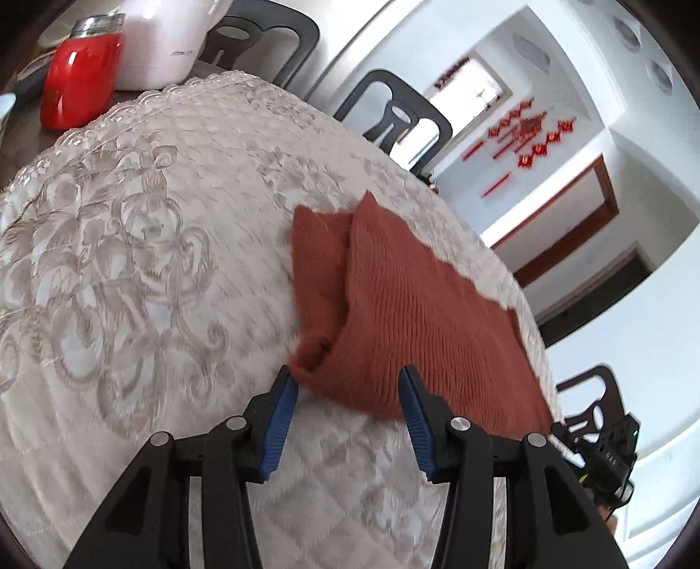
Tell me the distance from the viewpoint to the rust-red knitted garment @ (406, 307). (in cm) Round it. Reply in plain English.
From where the picture was taken, the rust-red knitted garment @ (406, 307) is about 17 cm away.

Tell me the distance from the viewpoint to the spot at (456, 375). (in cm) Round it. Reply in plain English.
From where the picture was taken, the spot at (456, 375) is about 17 cm away.

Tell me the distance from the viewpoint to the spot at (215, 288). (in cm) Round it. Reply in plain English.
From where the picture was taken, the spot at (215, 288) is about 12 cm away.

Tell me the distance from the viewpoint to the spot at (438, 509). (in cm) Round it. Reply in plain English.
From where the picture was taken, the spot at (438, 509) is about 12 cm away.

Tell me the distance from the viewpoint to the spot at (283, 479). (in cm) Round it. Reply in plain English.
From where the picture was taken, the spot at (283, 479) is about 9 cm away.

